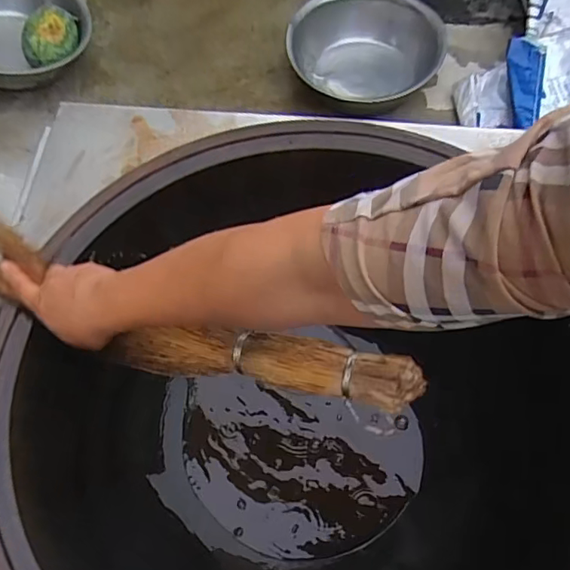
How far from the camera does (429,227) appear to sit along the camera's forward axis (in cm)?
27.4

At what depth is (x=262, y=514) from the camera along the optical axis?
1.871 ft

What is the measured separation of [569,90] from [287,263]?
1.476 meters

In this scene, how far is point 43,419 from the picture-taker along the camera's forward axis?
0.552 metres

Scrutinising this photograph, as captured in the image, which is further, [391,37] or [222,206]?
[391,37]

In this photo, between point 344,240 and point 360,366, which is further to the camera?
point 360,366

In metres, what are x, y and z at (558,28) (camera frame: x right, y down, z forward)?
(0.763, -0.677, 1.618)

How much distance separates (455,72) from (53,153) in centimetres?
144.2

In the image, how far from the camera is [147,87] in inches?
67.57

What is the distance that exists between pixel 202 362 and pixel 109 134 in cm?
34.8

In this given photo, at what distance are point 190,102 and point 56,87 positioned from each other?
0.381 m

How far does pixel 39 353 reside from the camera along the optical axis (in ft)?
1.947

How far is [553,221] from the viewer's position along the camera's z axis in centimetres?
22.5

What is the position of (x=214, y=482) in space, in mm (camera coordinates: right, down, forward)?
(-85, 243, 593)

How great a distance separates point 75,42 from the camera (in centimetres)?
169.8

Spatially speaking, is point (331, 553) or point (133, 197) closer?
point (331, 553)

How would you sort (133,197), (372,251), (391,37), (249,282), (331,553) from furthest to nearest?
(391,37) > (133,197) > (331,553) > (249,282) > (372,251)

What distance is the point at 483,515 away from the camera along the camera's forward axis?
21.78 inches

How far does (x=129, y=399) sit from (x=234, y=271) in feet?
1.104

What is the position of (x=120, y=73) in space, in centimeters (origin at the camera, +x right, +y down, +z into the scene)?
(-49.3, -59.8, 174.6)

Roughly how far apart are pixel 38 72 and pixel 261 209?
4.170ft

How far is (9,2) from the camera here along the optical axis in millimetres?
1731

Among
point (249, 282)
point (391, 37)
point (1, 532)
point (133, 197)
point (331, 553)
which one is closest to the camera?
point (249, 282)
